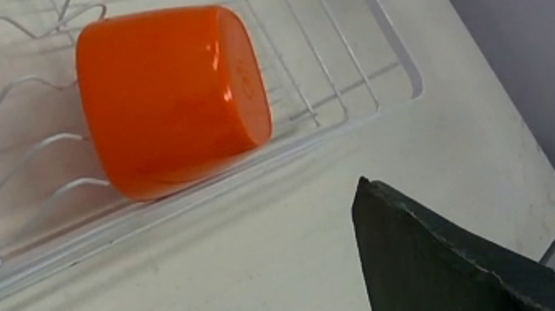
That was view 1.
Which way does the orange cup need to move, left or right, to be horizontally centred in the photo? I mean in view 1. Right.
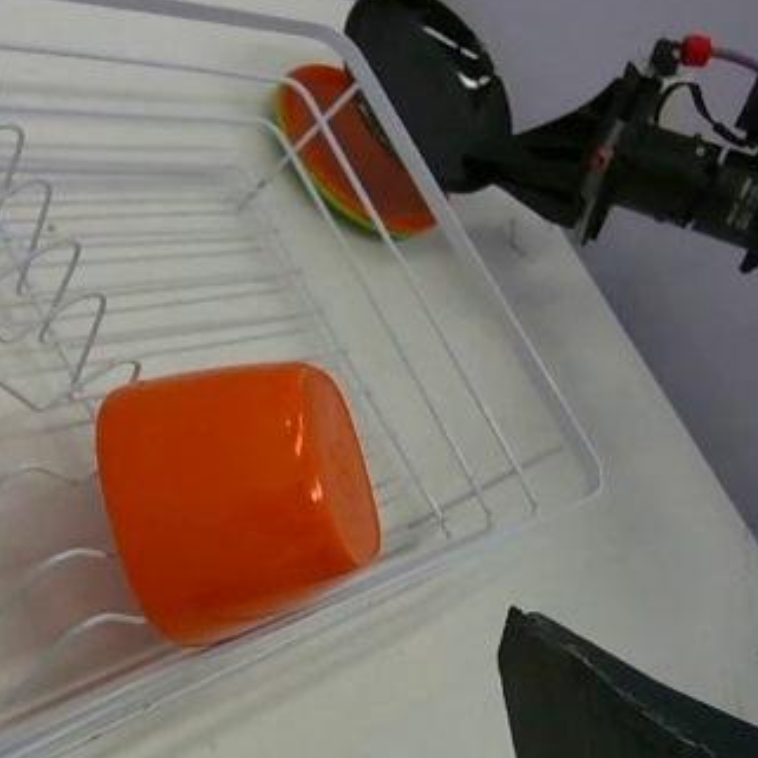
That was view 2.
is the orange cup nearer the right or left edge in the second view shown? Left.
